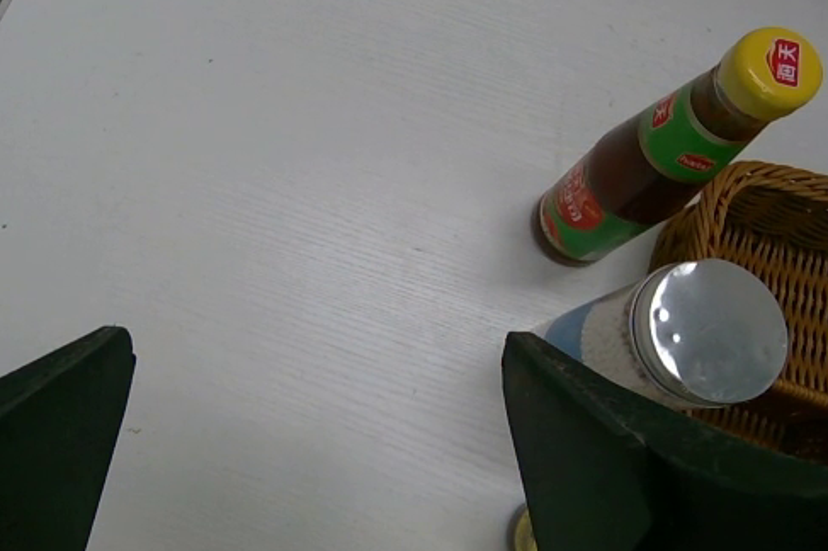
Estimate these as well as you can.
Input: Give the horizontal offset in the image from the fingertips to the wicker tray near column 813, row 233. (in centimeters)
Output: Roughly 29.5cm to the right.
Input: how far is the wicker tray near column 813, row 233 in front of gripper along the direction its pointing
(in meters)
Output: About 0.193m.
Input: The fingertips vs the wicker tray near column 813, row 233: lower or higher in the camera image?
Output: In the camera image, the fingertips appear lower than the wicker tray near column 813, row 233.
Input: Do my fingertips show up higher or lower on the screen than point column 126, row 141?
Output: In the image, the fingertips appear lower than point column 126, row 141.
